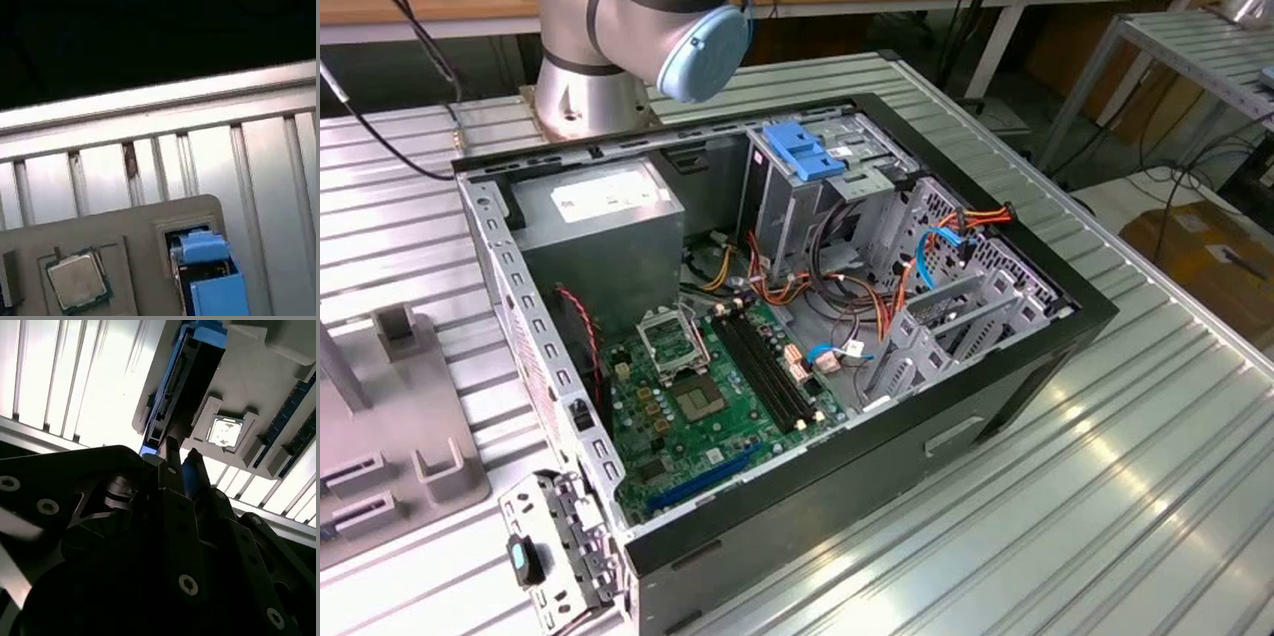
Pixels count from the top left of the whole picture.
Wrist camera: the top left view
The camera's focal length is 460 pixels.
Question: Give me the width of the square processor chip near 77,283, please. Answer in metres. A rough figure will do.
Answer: roughly 0.03 m

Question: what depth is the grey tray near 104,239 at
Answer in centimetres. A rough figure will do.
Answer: Close to 32 cm.

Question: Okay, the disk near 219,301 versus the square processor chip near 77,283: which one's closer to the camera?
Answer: That would be the disk.

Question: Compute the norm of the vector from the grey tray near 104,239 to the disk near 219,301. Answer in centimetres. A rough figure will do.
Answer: Somewhere around 16 cm.

